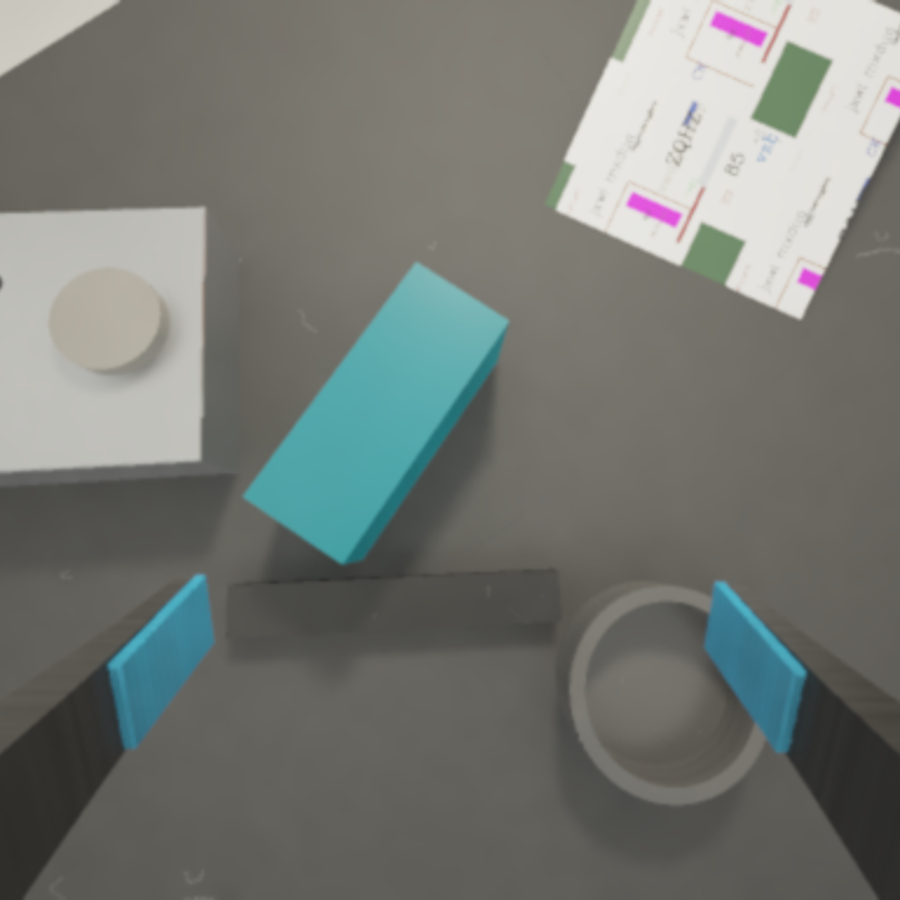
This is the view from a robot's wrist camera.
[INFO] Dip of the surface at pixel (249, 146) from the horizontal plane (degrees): 0
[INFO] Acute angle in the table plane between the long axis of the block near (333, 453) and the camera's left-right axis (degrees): 56
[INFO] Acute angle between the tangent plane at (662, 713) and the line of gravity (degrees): 90
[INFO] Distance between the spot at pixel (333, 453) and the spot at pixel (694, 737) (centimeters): 16
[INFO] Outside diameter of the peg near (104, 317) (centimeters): 3
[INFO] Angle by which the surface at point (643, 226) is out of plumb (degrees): 77
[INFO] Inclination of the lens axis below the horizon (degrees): 80
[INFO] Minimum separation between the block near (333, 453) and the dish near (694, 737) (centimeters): 7
